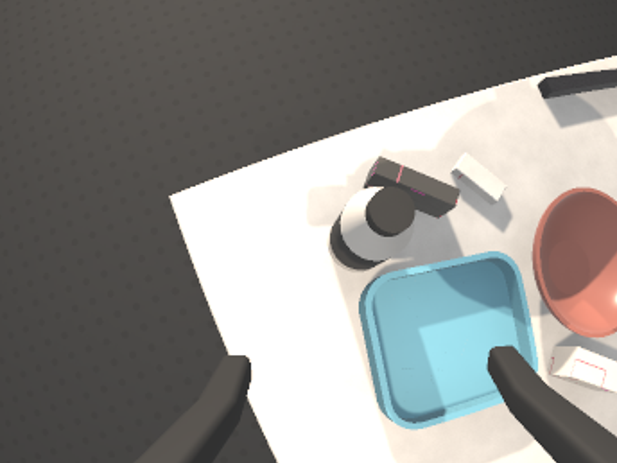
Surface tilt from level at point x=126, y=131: 0 degrees
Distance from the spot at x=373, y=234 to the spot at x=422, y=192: 92 millimetres
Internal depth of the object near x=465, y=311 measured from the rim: 20 millimetres
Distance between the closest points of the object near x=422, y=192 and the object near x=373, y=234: 23 millimetres
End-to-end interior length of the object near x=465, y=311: 137 millimetres
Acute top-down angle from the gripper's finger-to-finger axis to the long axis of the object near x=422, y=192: 21 degrees
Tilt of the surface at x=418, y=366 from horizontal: 0 degrees
